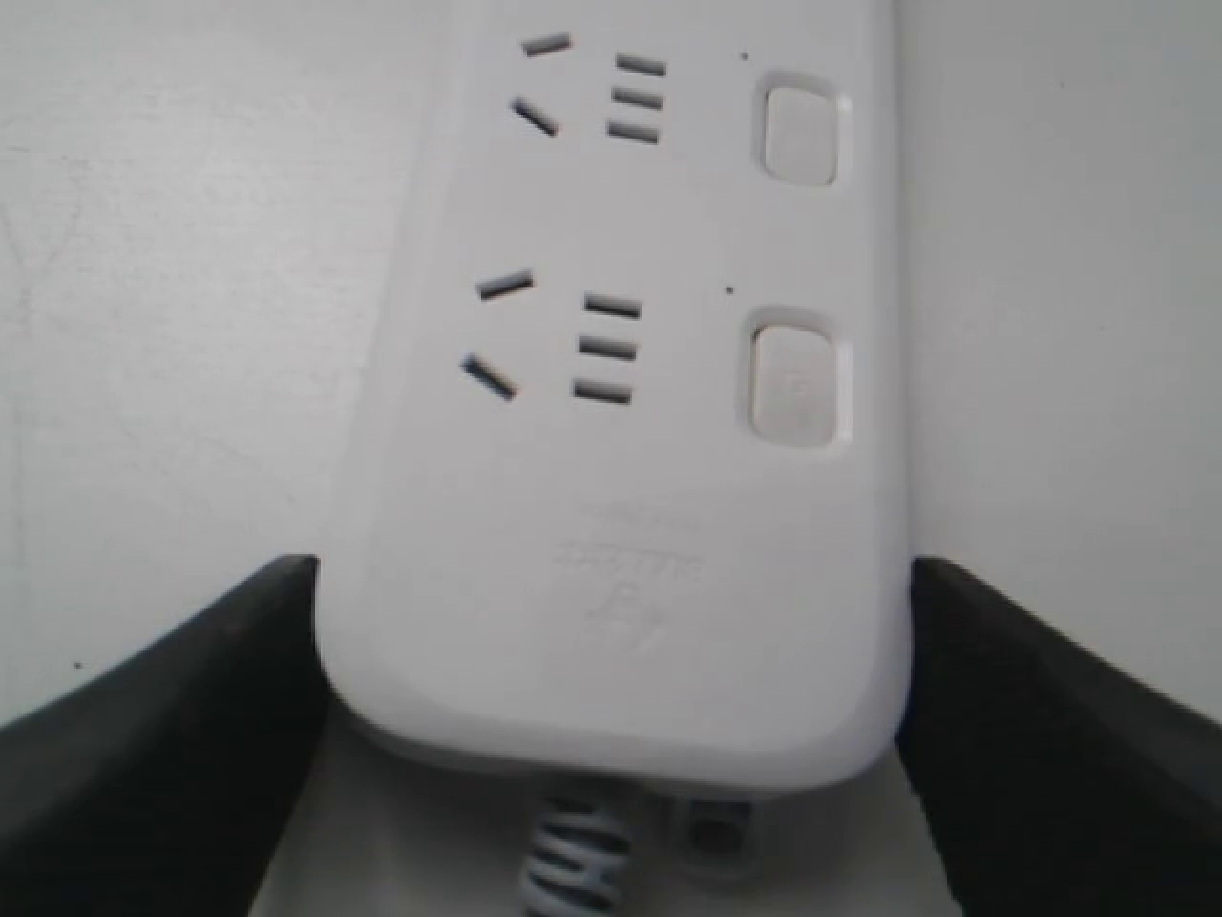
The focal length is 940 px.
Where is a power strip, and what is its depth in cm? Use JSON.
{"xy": [617, 553], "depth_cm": 9.6}
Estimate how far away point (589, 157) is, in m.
0.119
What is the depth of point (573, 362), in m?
0.104
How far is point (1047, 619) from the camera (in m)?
0.138
